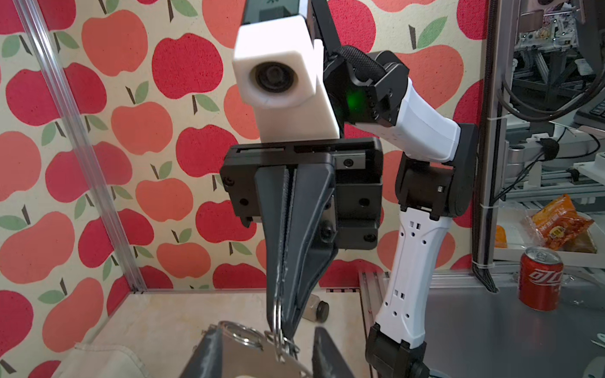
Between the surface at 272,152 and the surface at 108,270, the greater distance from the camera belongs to the surface at 108,270.
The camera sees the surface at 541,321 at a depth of 67.3 cm.
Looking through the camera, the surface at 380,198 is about 18.6 cm away.
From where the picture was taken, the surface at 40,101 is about 66.2 cm away.
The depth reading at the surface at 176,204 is 82.4 cm.
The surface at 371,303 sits 75.8 cm from the camera.
